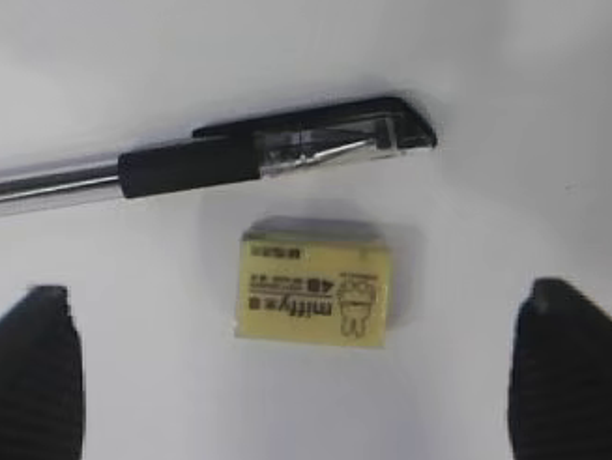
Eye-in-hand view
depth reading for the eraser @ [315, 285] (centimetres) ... 19.7
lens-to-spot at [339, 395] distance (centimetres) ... 21.3
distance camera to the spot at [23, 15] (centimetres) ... 20.0
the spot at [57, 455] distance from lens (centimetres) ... 11.1
